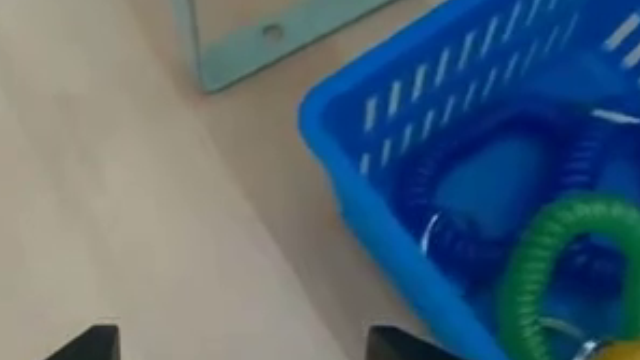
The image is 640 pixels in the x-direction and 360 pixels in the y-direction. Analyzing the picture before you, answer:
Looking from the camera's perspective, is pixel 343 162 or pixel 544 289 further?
pixel 544 289

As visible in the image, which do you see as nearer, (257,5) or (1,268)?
(1,268)

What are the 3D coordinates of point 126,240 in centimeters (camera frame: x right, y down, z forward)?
(-5.6, 1.7, 19.5)

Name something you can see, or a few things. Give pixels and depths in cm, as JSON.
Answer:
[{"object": "blue basket", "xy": [580, 156], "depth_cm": 19.5}]

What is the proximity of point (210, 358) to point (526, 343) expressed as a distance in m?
0.080

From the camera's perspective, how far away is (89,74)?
21.1 centimetres

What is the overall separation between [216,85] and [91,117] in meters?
0.039

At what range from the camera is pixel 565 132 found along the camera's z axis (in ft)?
0.669

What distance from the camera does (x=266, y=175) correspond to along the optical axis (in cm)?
20.6

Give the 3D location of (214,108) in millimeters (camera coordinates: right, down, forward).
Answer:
(-32, -21, 211)

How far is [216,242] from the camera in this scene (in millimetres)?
197

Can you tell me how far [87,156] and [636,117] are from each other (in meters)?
0.148

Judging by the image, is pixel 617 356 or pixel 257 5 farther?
pixel 257 5

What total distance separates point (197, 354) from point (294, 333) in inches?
1.07

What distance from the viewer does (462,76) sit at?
18.7cm

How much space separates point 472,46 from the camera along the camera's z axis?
0.179 metres

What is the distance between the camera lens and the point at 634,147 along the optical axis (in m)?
0.201

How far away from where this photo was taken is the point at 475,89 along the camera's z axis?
0.201 meters
